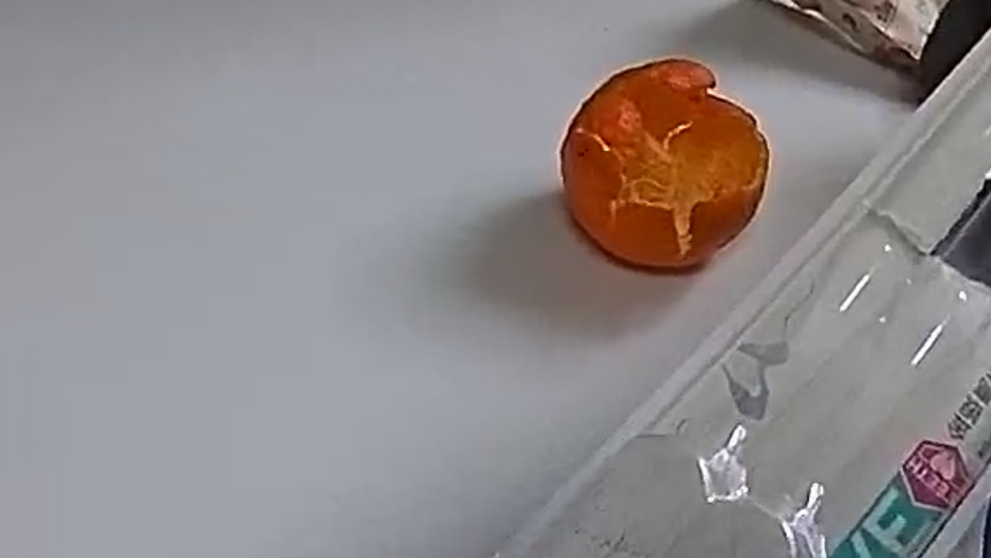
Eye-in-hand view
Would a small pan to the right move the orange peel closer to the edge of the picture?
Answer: no
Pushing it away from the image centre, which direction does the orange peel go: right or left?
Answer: right
